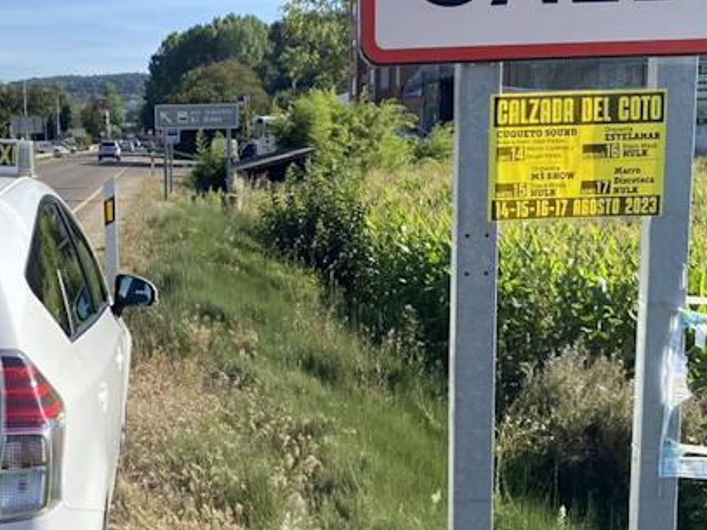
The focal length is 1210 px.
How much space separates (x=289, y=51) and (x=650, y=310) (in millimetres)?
61411

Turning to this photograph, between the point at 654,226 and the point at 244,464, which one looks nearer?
the point at 654,226

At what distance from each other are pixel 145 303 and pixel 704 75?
299cm

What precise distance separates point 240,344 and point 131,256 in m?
7.75

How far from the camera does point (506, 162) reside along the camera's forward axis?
9.37 ft

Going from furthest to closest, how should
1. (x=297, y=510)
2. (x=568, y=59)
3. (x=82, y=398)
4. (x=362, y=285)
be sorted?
(x=362, y=285)
(x=297, y=510)
(x=82, y=398)
(x=568, y=59)

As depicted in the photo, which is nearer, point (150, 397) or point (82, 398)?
point (82, 398)

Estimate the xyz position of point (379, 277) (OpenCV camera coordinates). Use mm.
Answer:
(263, 150, 13462)

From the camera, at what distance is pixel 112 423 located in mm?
4660

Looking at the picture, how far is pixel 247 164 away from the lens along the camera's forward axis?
33.2m

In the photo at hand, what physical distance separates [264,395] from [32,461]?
5.48m

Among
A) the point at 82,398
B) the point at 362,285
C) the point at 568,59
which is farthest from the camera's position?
the point at 362,285

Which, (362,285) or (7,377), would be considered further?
(362,285)

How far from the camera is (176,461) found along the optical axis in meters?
6.32

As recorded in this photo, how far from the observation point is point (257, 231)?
20311 mm

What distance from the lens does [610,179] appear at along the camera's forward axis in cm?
286

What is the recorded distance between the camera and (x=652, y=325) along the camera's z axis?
2.91 m

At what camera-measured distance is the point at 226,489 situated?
5.96 m

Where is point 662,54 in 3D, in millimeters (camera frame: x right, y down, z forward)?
(674, -456, 2899)

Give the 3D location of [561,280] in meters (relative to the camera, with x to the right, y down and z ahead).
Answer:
(1.58, 0.15, 9.70)

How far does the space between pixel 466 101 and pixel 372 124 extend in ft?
69.9

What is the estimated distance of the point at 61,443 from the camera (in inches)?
123

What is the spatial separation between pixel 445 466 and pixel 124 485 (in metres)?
2.18
